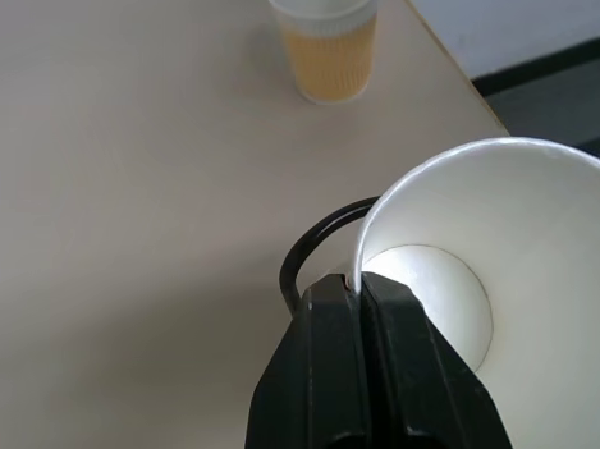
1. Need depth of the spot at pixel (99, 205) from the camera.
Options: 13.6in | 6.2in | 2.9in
13.6in
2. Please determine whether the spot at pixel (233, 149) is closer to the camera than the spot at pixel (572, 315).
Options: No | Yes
No
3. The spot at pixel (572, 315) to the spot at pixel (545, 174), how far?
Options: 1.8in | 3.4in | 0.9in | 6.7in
1.8in
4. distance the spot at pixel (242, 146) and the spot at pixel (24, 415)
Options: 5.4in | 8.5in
8.5in
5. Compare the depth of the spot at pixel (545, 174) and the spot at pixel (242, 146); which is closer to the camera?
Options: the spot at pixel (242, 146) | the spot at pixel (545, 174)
the spot at pixel (545, 174)
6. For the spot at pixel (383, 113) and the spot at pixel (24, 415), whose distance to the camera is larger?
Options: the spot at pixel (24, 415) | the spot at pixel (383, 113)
the spot at pixel (383, 113)
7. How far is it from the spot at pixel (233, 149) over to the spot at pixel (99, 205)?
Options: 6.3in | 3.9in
3.9in
